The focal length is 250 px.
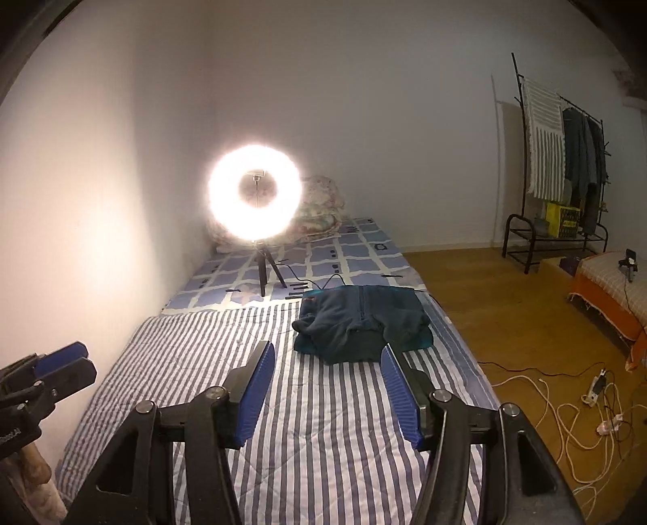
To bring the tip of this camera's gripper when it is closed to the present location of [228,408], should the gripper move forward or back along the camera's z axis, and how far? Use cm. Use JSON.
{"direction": "back", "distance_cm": 5.7}

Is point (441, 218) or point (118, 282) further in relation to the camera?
point (441, 218)

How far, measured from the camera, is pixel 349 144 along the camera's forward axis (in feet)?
5.248

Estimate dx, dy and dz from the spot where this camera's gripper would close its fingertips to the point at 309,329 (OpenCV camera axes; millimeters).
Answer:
(-32, 88, 408)

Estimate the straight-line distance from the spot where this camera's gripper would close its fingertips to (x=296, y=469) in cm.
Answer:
32.0

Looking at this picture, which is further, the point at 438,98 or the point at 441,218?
the point at 441,218

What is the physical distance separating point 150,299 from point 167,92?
1098 mm

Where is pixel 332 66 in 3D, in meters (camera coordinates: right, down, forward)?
(0.064, -1.482, 1.311)

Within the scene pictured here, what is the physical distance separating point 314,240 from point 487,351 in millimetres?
1006

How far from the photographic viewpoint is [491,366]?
0.782 meters

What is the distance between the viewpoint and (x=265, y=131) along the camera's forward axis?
1516 millimetres

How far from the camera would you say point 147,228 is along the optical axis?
83.0 centimetres

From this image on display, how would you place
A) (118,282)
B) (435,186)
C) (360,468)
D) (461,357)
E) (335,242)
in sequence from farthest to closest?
(435,186)
(335,242)
(118,282)
(461,357)
(360,468)

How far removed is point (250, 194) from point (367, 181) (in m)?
1.186

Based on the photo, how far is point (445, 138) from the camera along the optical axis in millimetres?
1580

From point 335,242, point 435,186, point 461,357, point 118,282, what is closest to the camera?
point 461,357

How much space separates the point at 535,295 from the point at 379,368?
137.8 centimetres

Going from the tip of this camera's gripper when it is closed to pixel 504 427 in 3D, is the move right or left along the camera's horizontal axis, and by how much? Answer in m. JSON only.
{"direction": "right", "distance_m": 0.057}

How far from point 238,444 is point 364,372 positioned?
0.450 metres

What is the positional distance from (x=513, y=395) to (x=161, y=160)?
5.916ft

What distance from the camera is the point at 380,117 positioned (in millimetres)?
1511

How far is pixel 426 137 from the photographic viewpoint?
158.1 cm

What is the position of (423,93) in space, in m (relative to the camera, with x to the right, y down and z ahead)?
(0.765, -1.381, 1.412)

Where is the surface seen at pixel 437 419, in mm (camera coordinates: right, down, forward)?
(37, 48, 65)

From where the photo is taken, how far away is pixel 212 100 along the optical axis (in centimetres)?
135.7

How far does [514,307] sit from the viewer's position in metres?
1.071

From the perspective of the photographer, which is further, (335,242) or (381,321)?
(335,242)
